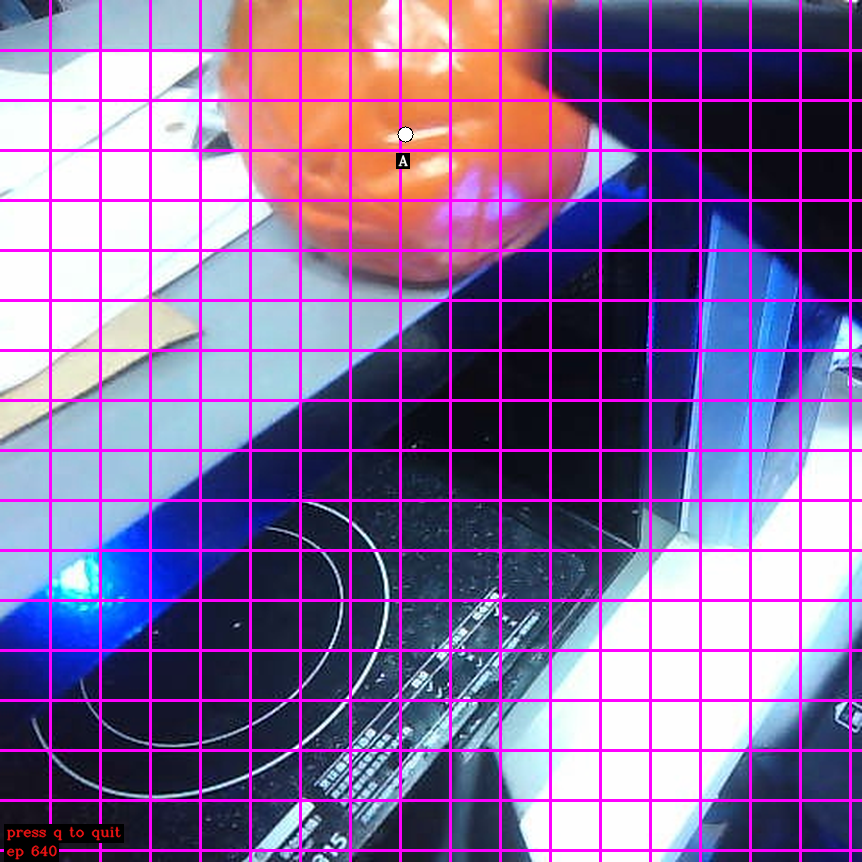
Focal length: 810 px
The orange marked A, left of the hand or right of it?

Left.

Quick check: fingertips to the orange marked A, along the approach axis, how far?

94 mm.

